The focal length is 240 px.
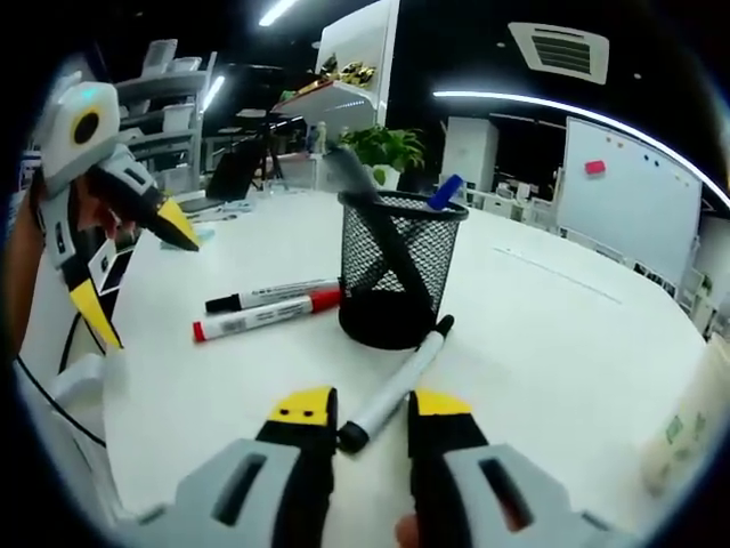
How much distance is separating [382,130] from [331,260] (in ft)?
2.381

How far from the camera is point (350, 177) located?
12.1cm

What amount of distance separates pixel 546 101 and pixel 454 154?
8.849ft

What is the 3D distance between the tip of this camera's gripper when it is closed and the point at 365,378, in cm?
2.2

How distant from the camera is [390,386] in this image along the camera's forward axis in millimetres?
123

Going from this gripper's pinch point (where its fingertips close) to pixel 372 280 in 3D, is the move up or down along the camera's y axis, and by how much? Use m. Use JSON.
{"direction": "up", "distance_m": 0.052}

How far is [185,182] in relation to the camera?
1.661 m

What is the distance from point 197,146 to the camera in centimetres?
143.2

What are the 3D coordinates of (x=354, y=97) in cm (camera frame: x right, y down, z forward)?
(-10.8, -88.1, 96.3)

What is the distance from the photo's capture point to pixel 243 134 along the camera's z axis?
523.4cm

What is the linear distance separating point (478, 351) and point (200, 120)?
7.777 ft

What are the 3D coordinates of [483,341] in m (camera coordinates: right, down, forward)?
(0.088, 0.056, 0.178)

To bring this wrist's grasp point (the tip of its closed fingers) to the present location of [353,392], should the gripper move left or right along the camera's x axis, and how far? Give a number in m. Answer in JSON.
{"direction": "left", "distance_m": 0.024}

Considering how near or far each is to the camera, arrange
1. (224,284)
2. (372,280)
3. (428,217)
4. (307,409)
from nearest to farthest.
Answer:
(307,409) → (428,217) → (372,280) → (224,284)

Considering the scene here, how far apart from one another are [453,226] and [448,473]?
0.125 metres

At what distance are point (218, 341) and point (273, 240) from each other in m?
0.242

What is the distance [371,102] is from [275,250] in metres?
1.092

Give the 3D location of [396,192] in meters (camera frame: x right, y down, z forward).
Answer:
(0.018, -0.070, 0.198)

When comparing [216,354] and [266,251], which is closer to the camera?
[216,354]

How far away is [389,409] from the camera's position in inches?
4.37

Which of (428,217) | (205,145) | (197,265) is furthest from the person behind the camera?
(205,145)

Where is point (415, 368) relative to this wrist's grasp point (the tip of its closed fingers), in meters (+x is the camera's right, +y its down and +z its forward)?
(0.013, 0.002, 0.010)

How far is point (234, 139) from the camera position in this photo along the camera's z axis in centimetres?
514.8

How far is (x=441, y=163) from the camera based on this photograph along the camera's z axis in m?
4.866

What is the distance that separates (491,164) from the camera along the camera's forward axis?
460.8 cm

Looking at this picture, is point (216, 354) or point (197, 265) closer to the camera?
point (216, 354)

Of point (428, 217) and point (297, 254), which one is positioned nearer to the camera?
point (428, 217)
